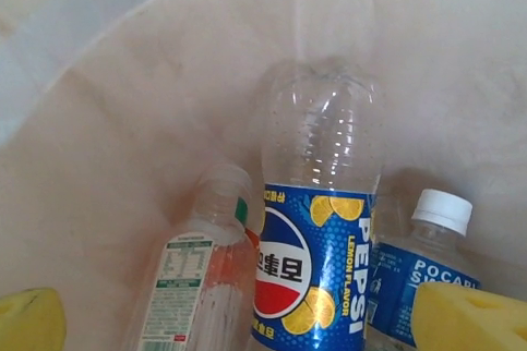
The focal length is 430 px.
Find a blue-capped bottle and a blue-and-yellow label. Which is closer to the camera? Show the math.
Blue-capped bottle: pixel (323, 136), depth ≈ 21.4 cm
Blue-and-yellow label: pixel (311, 295), depth ≈ 19.2 cm
Compare the depths: 19.2 < 21.4
Closer to the camera: blue-and-yellow label
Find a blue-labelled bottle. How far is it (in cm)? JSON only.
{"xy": [424, 256], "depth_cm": 22.7}
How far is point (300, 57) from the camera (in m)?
0.209
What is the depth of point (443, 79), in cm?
19.2
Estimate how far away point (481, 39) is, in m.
0.168
